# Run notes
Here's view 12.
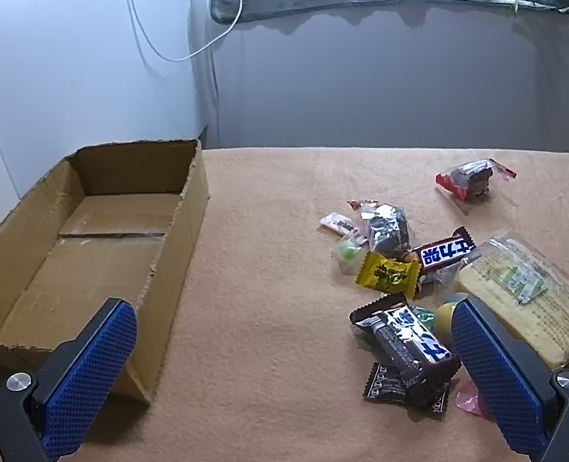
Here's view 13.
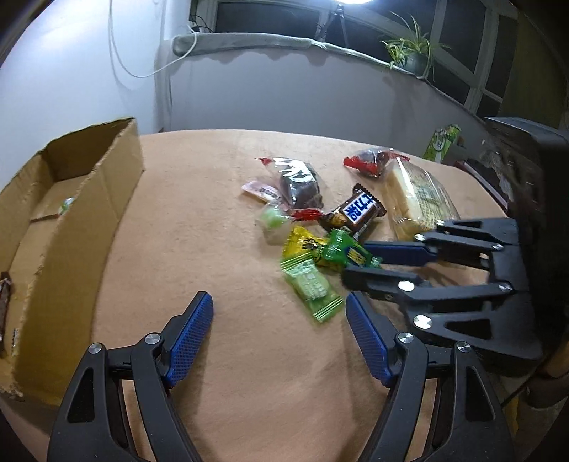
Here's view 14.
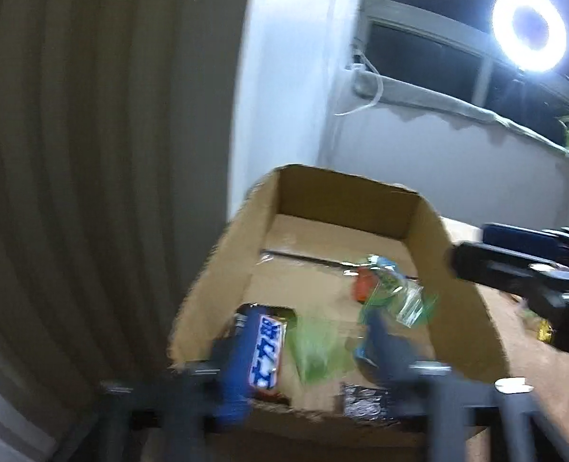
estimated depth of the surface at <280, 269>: 10.3 inches.
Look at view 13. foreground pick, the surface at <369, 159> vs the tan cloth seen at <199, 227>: The tan cloth seen at <199, 227>.
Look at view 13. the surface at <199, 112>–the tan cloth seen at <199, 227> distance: 25.0 inches.
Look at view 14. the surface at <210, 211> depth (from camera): 7.8 inches.
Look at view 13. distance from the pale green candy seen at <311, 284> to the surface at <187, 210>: 4.7 inches.
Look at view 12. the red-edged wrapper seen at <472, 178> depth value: 13.5 inches.
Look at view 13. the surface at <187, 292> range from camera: 5.0 inches.
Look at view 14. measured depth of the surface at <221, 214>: 7.7 inches.
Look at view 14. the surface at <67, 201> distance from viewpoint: 7.5 inches.
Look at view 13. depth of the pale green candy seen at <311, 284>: 5.3 inches.
